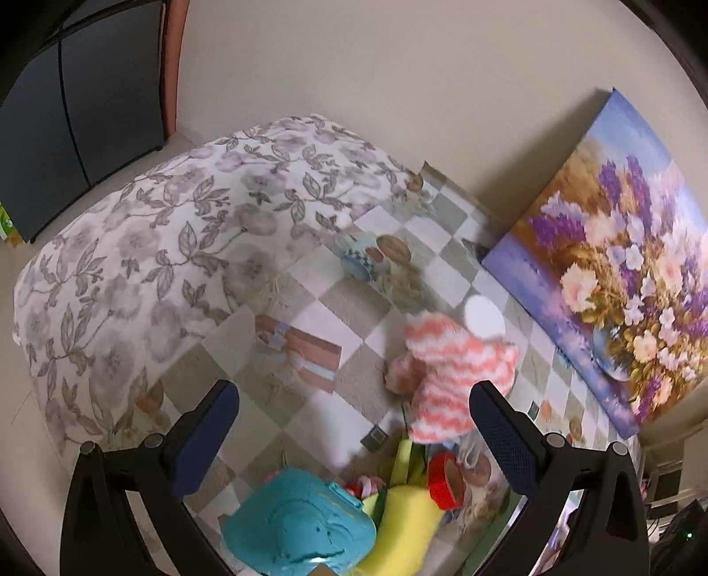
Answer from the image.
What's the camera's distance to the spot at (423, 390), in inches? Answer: Around 8.6 in.
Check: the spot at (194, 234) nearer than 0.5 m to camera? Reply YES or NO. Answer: YES
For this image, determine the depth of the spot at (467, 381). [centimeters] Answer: Somewhere near 17.8 cm.
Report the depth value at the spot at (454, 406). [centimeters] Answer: It's about 19.7 cm away.
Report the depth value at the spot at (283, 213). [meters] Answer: The spot at (283, 213) sits about 0.338 m away.
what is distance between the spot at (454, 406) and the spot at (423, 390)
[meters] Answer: I get 0.031 m.
